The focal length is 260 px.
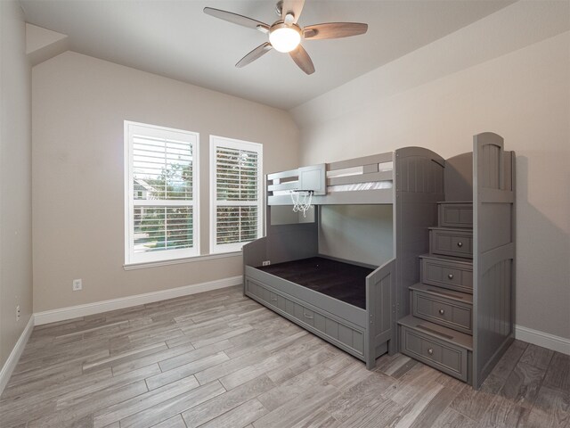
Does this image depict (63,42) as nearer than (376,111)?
Yes

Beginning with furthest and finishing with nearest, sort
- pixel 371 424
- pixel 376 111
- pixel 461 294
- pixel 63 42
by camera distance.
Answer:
pixel 376 111, pixel 63 42, pixel 461 294, pixel 371 424

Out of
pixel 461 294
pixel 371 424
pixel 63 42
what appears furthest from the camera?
pixel 63 42

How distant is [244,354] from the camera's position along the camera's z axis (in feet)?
6.93

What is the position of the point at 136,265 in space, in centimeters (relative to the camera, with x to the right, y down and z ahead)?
(-177, 61, 311)

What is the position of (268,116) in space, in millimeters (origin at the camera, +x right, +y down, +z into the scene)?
(-266, -1577, 4211)

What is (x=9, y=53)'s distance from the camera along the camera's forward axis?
6.24ft

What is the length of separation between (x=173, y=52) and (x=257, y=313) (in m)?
2.92

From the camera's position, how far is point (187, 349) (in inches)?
86.0

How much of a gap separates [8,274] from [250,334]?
74.2 inches

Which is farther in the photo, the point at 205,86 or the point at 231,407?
the point at 205,86

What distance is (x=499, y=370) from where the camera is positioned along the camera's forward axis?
1.89 m

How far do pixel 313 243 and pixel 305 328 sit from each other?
5.93ft

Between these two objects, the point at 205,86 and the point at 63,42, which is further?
the point at 205,86

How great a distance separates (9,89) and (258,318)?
2.80 meters

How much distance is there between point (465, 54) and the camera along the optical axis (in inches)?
96.9

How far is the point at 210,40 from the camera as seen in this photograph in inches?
97.9

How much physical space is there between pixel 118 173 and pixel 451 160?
3.64 meters

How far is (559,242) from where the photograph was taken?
2.11 meters

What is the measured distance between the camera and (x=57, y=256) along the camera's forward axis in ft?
8.79

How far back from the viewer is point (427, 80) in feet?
9.37

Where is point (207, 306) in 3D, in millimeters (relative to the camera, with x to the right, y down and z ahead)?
(-923, 1092, 3084)

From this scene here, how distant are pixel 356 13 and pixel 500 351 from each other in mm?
2934
